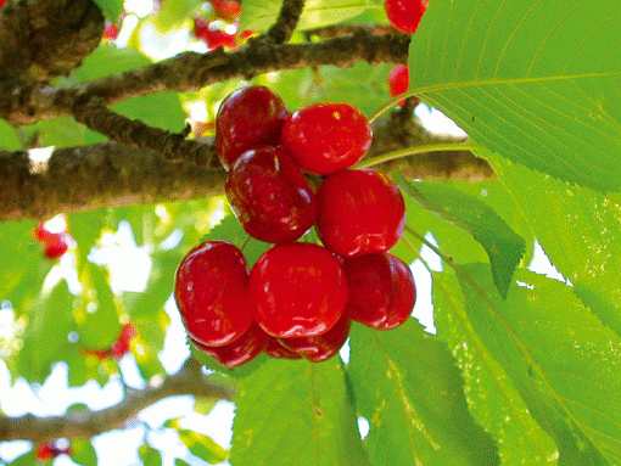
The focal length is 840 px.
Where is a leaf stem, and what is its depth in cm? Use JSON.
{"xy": [415, 151], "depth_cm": 20.5}
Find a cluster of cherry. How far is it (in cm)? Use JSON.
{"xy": [281, 217], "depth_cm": 17.2}
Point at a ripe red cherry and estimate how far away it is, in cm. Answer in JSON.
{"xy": [213, 293], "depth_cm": 17.8}
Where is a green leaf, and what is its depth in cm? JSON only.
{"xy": [487, 382], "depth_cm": 21.6}
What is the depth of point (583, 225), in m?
0.18
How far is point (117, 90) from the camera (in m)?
0.25
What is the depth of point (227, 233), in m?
0.22
